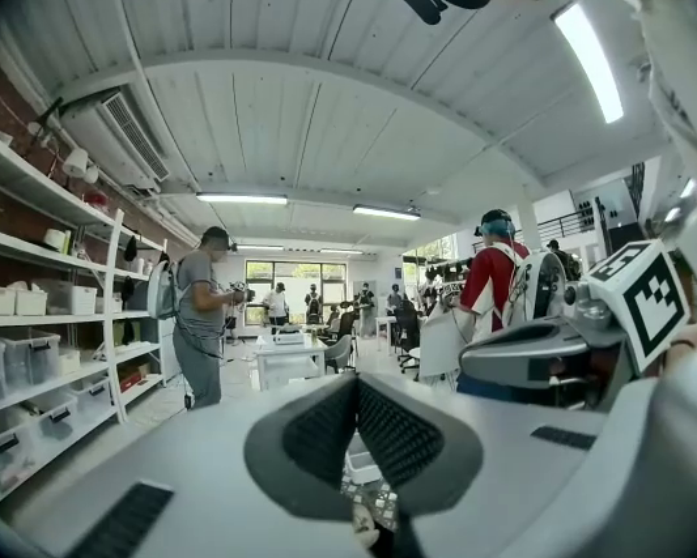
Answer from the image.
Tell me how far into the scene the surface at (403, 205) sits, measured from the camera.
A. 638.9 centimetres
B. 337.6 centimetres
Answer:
B
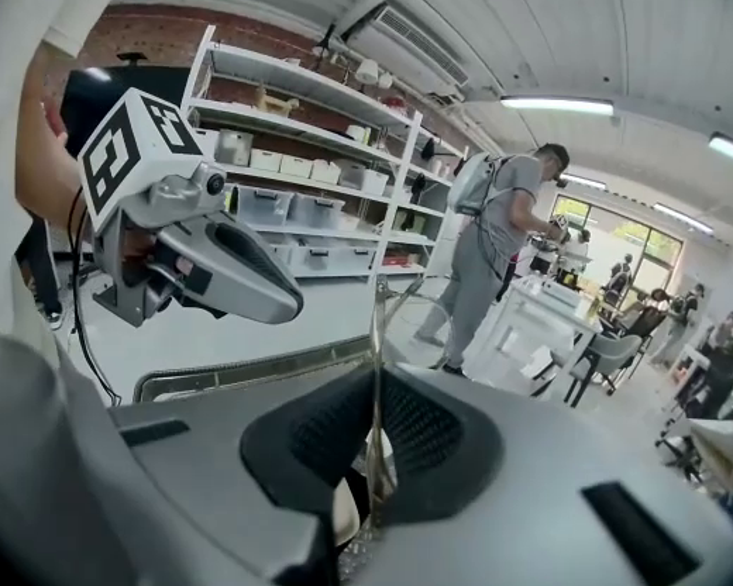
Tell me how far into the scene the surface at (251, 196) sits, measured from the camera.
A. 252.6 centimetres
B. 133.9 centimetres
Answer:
B
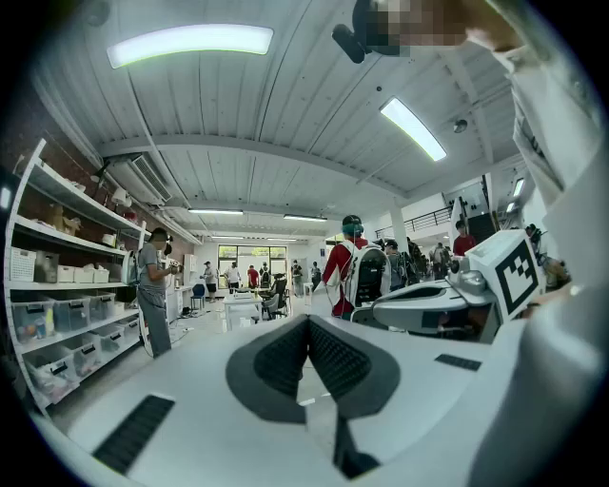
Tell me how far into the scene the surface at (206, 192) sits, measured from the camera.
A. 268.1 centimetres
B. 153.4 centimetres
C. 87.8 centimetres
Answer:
A
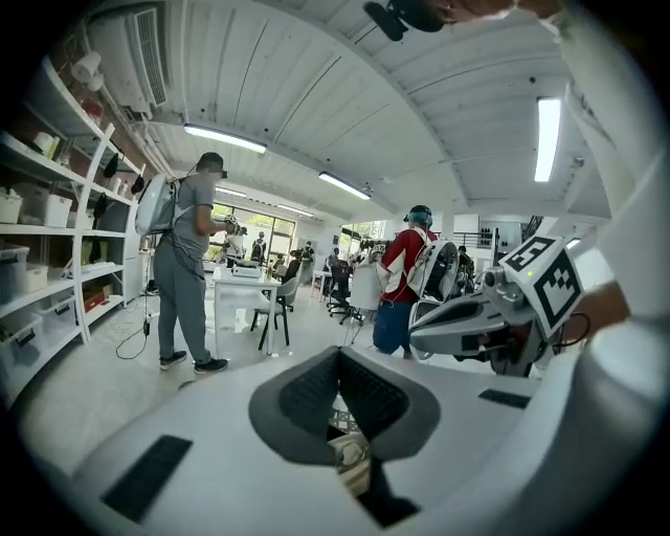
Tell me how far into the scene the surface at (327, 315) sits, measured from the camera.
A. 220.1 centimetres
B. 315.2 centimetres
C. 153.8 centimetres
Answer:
B
